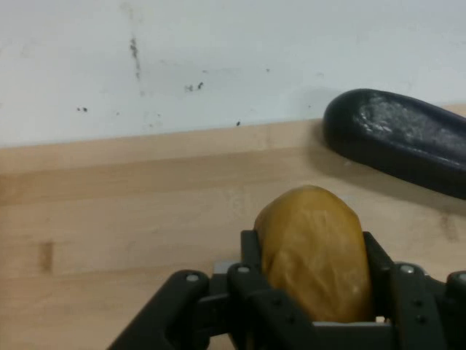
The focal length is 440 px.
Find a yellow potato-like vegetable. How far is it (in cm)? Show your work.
Position in the image: (314, 259)
Opposite edges: (262, 265), (365, 248)
Span in the image = √((365 - 262)² + (265 - 248)²) = 104 px
Real span ≈ 3.7 cm
Distance from the camera = focal length · real span / span in the image = 440 · 3.7 / 104 = 15.7 cm
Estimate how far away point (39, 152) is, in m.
0.306
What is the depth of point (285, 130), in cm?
29.8
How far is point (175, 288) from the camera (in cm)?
12.5
